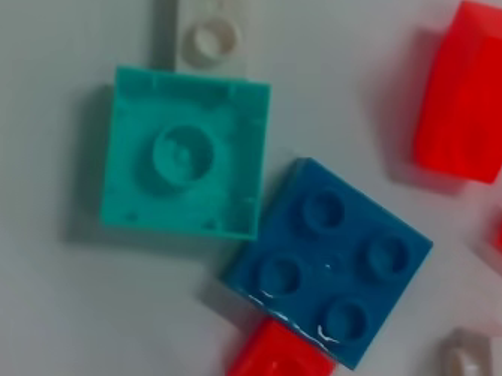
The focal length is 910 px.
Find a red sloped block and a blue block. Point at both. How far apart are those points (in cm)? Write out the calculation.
Red sloped block: at (481, 89), depth ≈ 18.2 cm
Blue block: at (327, 259), depth ≈ 18.6 cm
Difference across the image ≈ 4.6 cm
Depth difference = 18.6 - 18.2 = 0.4 cm
Total distance = √(difference across the image² + depth difference²) = √(4.6² + 0.4²) = 4.6 cm
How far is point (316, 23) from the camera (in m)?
0.198
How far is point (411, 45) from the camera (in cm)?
19.9
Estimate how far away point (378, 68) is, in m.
0.199
